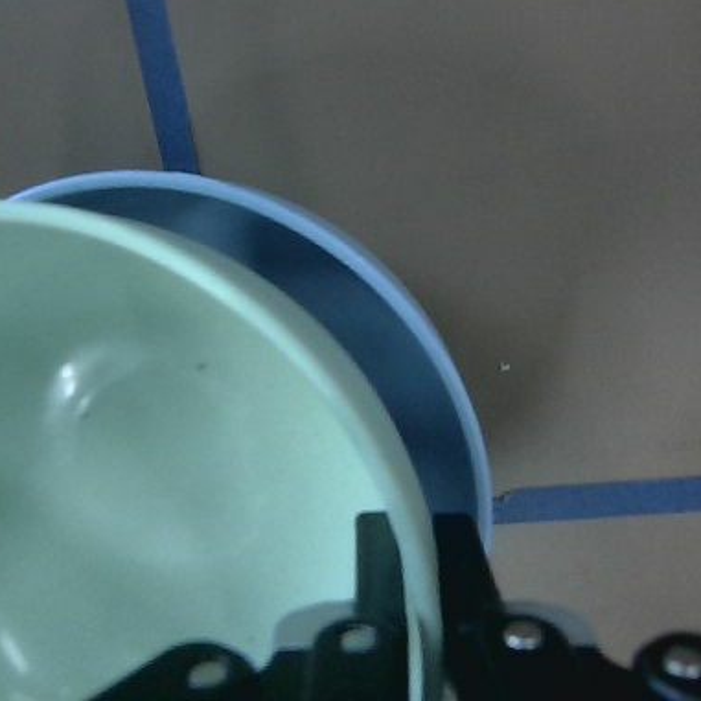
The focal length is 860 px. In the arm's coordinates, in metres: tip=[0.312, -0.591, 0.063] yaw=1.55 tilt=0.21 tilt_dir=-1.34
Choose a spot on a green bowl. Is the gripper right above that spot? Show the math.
Green bowl: at (63, 451)
Spot straight below the gripper: (450, 434)
Gap right in the image: about -0.087 m
Gap up in the image: about 0.006 m
Image right, in the arm's axes = (cos(yaw), sin(yaw)) = (cos(1.55), sin(1.55)) = (0.021, 1.000)
Image up, in the arm's axes = (-sin(yaw), cos(yaw)) = (-1.000, 0.021)
Move = gap right * image right + gap up * image up = -0.087 * (0.021, 1.000) + 0.006 * (-1.000, 0.021) = (-0.008, -0.087) m
New position = tip + move = (0.312, -0.591) + (-0.008, -0.087) = (0.304, -0.678) m
Distance to move = sqrt((-0.008)^2 + (-0.087)^2) = 0.087 m
Lined up (within 0.02 m)? 0.087 >= 0.02, so no
